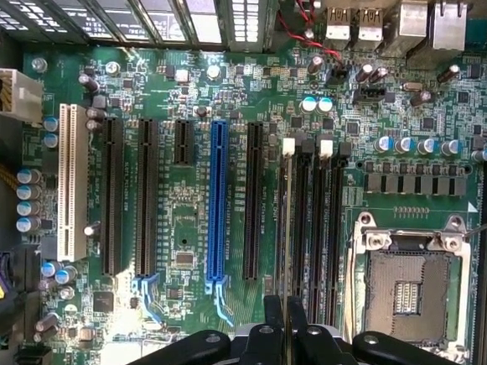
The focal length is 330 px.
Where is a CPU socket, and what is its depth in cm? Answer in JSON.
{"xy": [407, 294], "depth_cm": 19.9}
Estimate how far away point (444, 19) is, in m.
0.166
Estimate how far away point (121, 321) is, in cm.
19.7
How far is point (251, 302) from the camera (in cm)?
19.8
